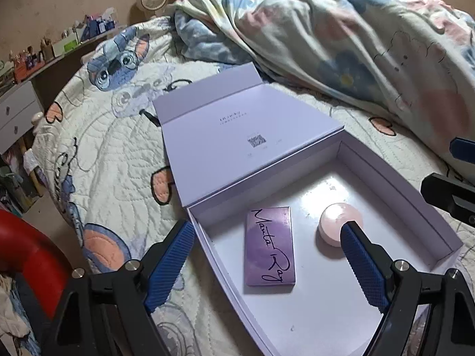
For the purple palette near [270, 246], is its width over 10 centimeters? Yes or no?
No
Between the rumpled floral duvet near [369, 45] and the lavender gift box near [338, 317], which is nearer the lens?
The lavender gift box
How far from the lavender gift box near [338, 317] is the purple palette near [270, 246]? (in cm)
10.8 centimeters
